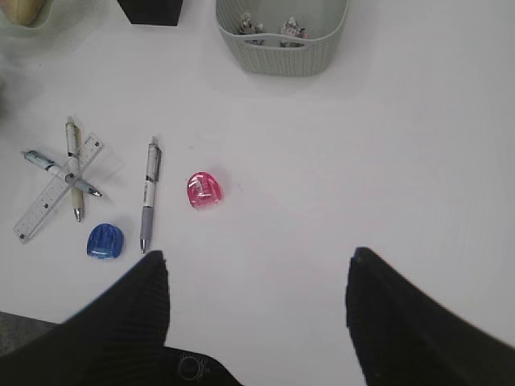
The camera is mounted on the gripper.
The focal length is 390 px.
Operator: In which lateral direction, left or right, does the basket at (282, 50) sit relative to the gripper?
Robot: right
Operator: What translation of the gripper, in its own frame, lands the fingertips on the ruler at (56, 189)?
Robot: 23.9 cm left, 14.4 cm down, 34.9 cm forward
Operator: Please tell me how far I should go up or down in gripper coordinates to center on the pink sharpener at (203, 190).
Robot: 13.5 cm down
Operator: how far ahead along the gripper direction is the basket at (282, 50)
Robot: 36.7 cm
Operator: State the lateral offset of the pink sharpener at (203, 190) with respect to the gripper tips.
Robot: 5.6 cm left
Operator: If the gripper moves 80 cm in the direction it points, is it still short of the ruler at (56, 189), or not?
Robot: no
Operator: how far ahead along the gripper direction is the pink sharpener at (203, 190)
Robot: 32.2 cm
